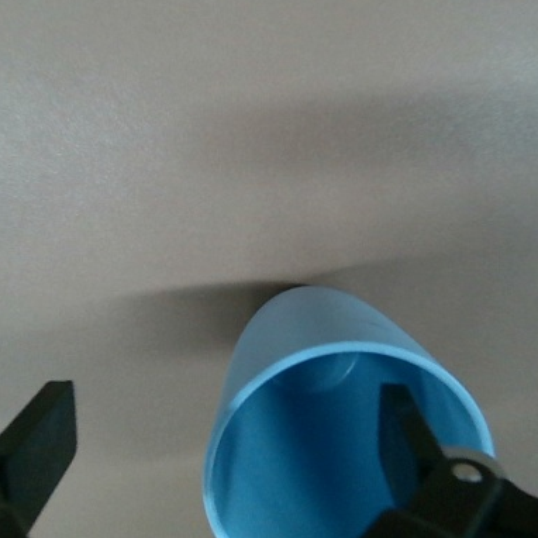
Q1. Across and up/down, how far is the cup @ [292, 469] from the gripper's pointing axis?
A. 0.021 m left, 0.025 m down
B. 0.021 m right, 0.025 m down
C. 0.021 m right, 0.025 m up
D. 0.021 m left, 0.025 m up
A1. B

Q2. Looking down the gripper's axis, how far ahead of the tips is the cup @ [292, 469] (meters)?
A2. 0.015 m.

